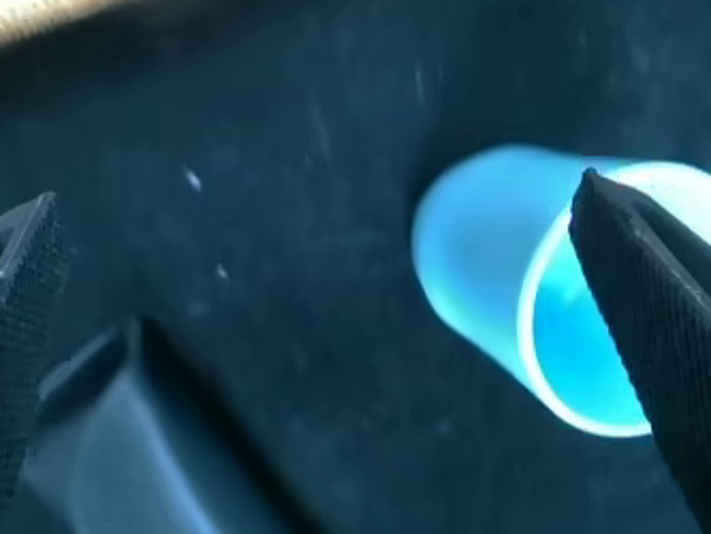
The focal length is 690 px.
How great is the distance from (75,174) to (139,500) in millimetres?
115

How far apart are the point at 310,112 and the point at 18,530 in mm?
196

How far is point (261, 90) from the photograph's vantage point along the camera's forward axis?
0.248m

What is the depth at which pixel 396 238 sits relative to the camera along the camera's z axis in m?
0.280

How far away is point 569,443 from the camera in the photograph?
0.335 meters

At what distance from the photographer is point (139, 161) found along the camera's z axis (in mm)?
239

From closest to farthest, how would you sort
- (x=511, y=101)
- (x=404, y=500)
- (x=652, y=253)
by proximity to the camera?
1. (x=652, y=253)
2. (x=511, y=101)
3. (x=404, y=500)

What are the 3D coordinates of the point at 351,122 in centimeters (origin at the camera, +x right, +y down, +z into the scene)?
(-0.2, -5.5, 26.3)

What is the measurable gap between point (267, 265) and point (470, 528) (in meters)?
0.159

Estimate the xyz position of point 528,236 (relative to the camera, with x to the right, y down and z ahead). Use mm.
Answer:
(47, -9, 197)

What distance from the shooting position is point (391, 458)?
0.305m

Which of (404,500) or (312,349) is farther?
(404,500)

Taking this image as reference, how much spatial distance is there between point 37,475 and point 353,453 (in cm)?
12.7

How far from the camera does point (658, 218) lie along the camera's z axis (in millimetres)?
110

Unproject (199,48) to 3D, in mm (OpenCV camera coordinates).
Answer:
(-55, -78, 237)

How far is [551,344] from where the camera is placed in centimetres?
24.1

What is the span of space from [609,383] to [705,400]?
0.137m

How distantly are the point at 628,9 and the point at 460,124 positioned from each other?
8.7 centimetres

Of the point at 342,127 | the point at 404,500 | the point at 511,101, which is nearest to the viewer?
the point at 342,127

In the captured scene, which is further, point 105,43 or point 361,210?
point 361,210

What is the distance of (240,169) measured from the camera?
25.2 cm

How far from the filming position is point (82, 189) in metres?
0.234
